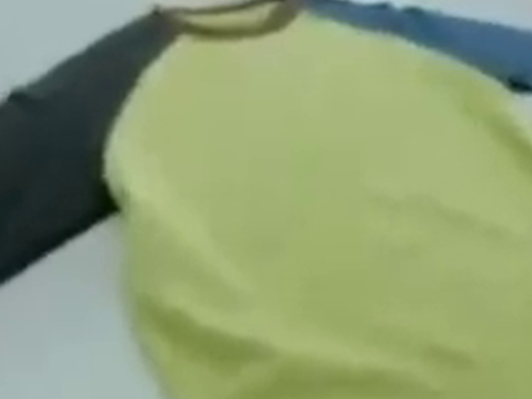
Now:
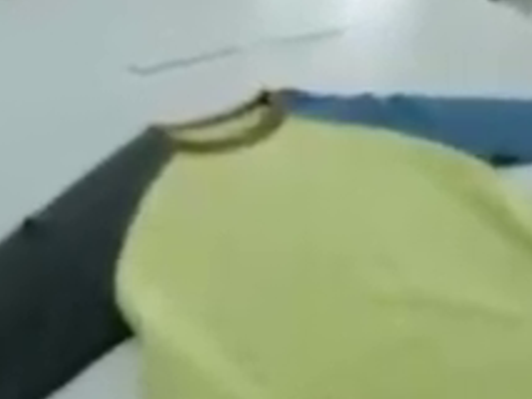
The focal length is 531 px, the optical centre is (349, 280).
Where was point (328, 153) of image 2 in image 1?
[339, 52]
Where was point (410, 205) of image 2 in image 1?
[420, 112]
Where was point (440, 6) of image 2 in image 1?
out of view
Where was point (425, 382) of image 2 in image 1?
[424, 288]
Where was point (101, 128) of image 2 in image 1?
[103, 8]
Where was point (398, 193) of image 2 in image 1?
[408, 99]
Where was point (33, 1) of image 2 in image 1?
out of view
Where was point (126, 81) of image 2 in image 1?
out of view
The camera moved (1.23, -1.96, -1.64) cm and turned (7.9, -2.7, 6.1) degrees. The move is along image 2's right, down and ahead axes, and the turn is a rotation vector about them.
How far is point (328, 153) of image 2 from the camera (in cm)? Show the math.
Same point in image 1: (339, 52)
Lens distortion: too large to triangulate
Depth by eye ≈ 43.9 cm
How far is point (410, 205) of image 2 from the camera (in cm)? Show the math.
Same point in image 1: (420, 112)
Lens distortion: too large to triangulate
Depth by eye ≈ 40.1 cm
